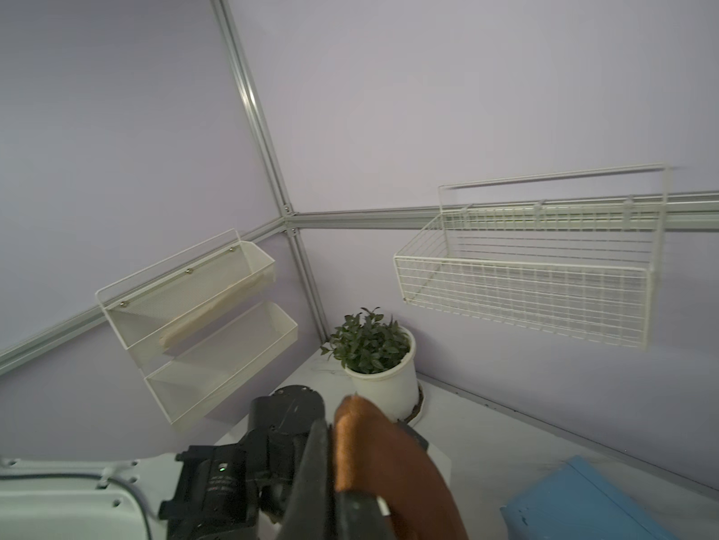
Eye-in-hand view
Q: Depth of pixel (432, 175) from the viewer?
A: Approx. 21.5 inches
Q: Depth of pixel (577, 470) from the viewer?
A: Approx. 17.8 inches
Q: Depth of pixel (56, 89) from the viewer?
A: Approx. 19.2 inches
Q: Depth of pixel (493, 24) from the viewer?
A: Approx. 15.9 inches
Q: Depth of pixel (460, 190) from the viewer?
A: Approx. 20.7 inches
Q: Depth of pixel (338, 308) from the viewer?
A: Approx. 36.3 inches
